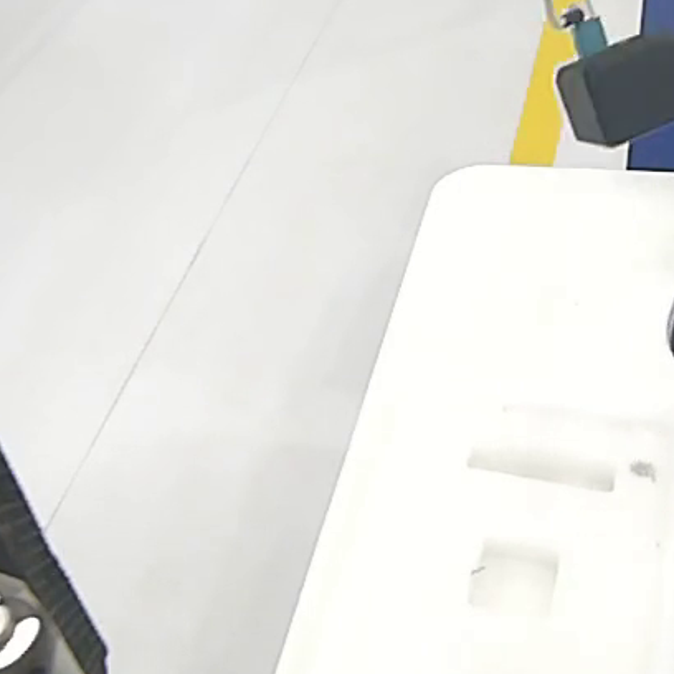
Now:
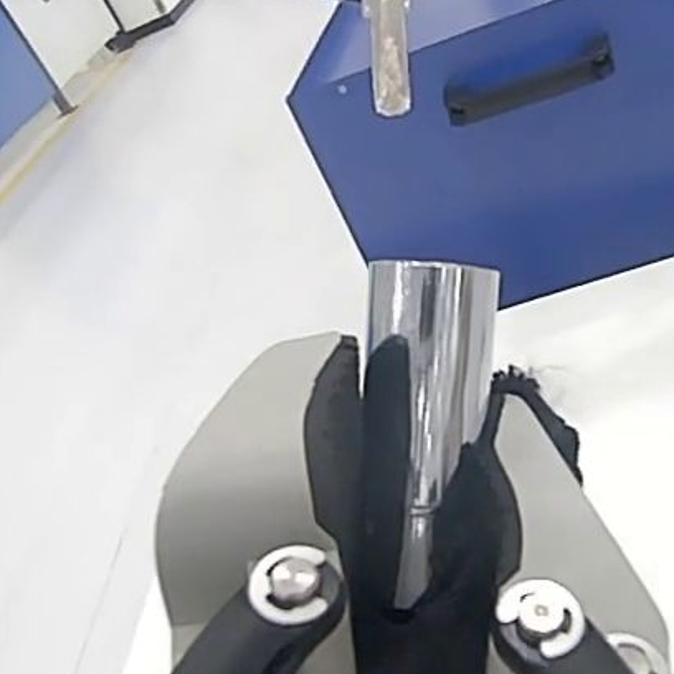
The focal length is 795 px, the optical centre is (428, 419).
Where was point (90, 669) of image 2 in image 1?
[155, 360]
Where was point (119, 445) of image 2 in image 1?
[209, 149]
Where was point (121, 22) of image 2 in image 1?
out of view
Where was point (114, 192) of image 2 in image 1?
out of view
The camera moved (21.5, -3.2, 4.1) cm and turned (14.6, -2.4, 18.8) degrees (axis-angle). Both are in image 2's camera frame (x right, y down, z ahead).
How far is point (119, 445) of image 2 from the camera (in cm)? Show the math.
Match in image 1: (209, 149)
Lens distortion: small
Without the rotation = (209, 149) rotated by (-14.6, 2.4, -18.8) degrees = (213, 433)
Disparity in x = 213 − 119 = 94 px
Pixels from centre = 213 − 428 = -215 px
Depth = (focal length × move right − pixels from centre × move ahead) / disparity = (795 × 21.5 − (-215) × 4.1) / 94 = (17092.5 − (-881.5)) / 94 = 17974 / 94 = 191.2 cm
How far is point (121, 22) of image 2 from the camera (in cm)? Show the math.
Match in image 1: out of view, so can't triangulate
Depth ≈ 592.7 cm
